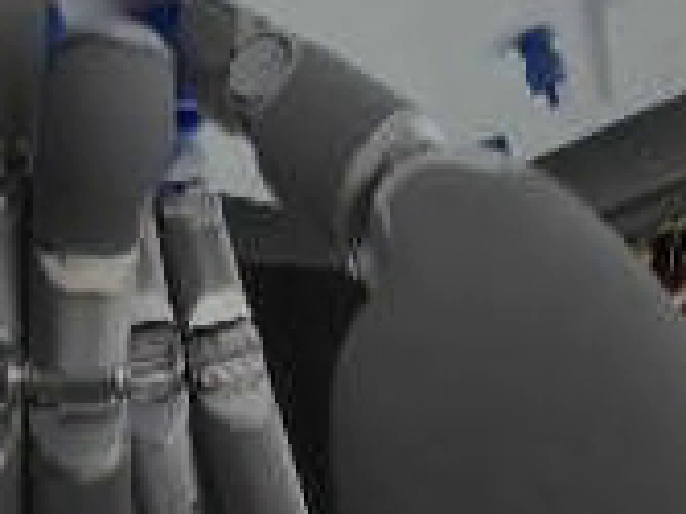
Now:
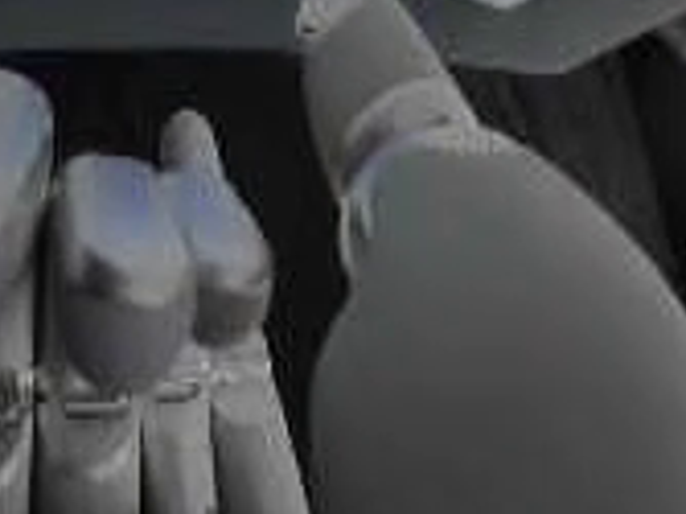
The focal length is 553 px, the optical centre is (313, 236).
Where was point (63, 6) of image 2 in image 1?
out of view
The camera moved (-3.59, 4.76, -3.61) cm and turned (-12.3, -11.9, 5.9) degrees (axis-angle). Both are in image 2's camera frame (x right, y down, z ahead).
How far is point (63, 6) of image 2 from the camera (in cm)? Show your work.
In image 1: out of view, so can't triangulate
Depth ≈ 21.1 cm
